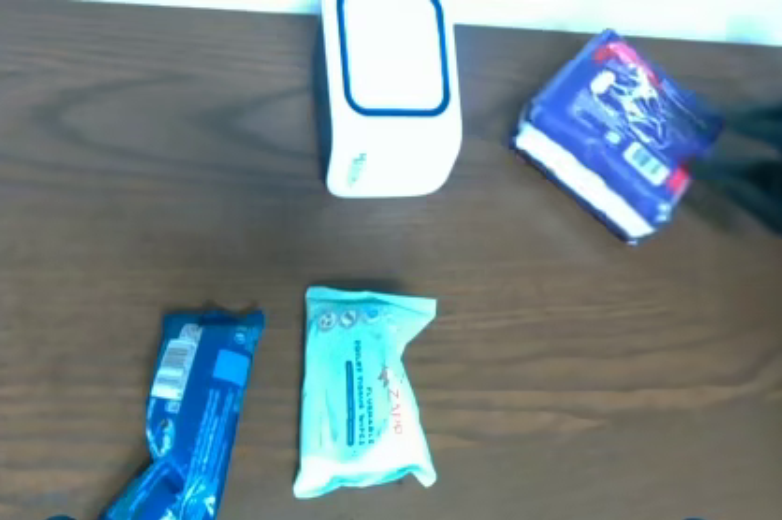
Question: Depth estimate for the teal packet at column 363, row 447, please. A rough figure will do. Don't use digits.
Answer: Thirty-four centimetres

Question: For the blue packet at column 614, row 128, is its width over 9 centimetres? Write 1 for yes and 0 for no.
Answer: 1

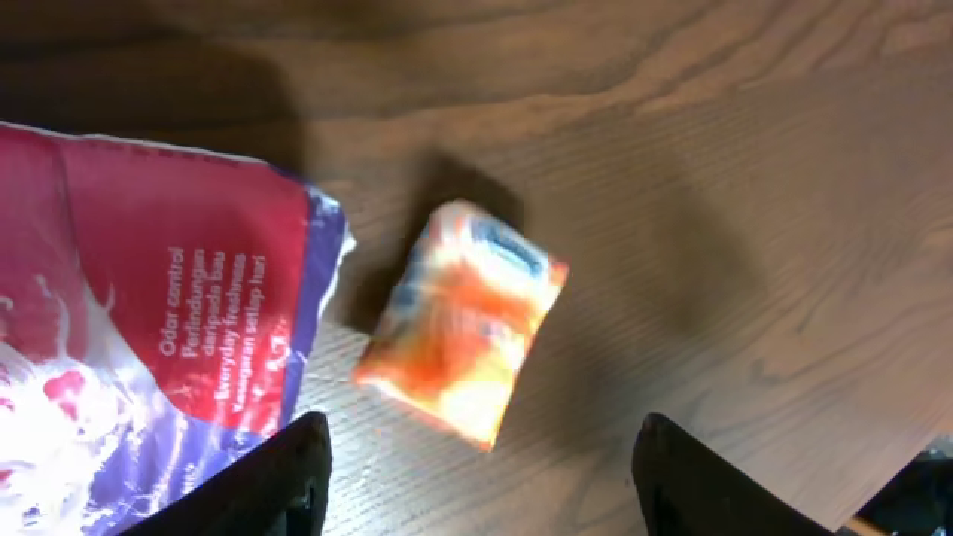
Question: Depth estimate for the orange tissue pack at column 478, row 289, please. A rough figure will do. Don't use digits.
Answer: Seventeen centimetres

Question: For the orange tissue pack at column 478, row 289, is its width over 11 centimetres? Write 1 for yes and 0 for no.
Answer: 0

